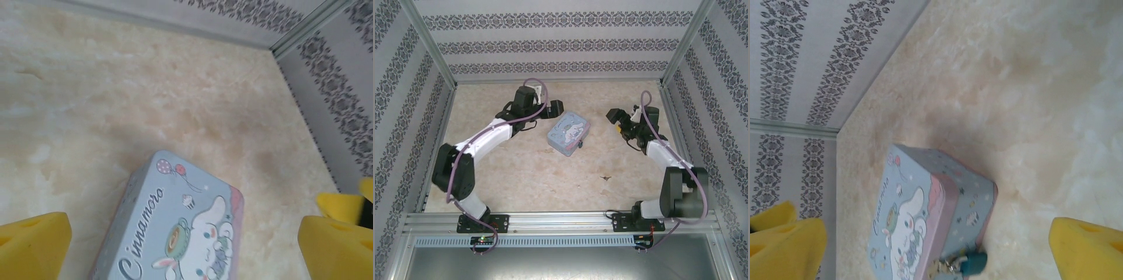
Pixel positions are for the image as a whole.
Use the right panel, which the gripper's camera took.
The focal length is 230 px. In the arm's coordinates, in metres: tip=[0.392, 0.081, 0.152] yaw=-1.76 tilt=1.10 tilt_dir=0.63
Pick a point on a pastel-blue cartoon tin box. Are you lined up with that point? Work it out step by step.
Pastel-blue cartoon tin box: pixel (925, 210)
Spot straight below the gripper: (1089, 209)
Gap right in the picture: about -0.111 m
Gap up in the picture: about -0.003 m
Picture right, in the arm's axes = (cos(yaw), sin(yaw)) = (cos(-1.76), sin(-1.76)) = (-0.188, -0.982)
Picture up, in the arm's axes = (-sin(yaw), cos(yaw)) = (0.982, -0.188)
Move = gap right * picture right + gap up * picture up = -0.111 * (-0.188, -0.982) + (-0.003) * (0.982, -0.188) = (0.018, 0.110) m
New position = tip + move = (0.392, 0.081) + (0.018, 0.110) = (0.410, 0.191) m
Length of the move = sqrt(0.018^2 + 0.110^2) = 0.111 m
Lined up (within 0.02 m)? 0.111 >= 0.02, so no
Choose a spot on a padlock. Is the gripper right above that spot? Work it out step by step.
Padlock: pixel (974, 262)
Spot straight below the gripper: (1089, 209)
Gap right in the picture: about -0.109 m
Gap up in the picture: about -0.060 m
Picture right, in the arm's axes = (cos(yaw), sin(yaw)) = (cos(-1.76), sin(-1.76)) = (-0.188, -0.982)
Picture up, in the arm's axes = (-sin(yaw), cos(yaw)) = (0.982, -0.188)
Move = gap right * picture right + gap up * picture up = -0.109 * (-0.188, -0.982) + (-0.060) * (0.982, -0.188) = (-0.038, 0.118) m
New position = tip + move = (0.392, 0.081) + (-0.038, 0.118) = (0.354, 0.199) m
Length of the move = sqrt((-0.038)^2 + 0.118^2) = 0.124 m
Lined up (within 0.02 m)? 0.124 >= 0.02, so no
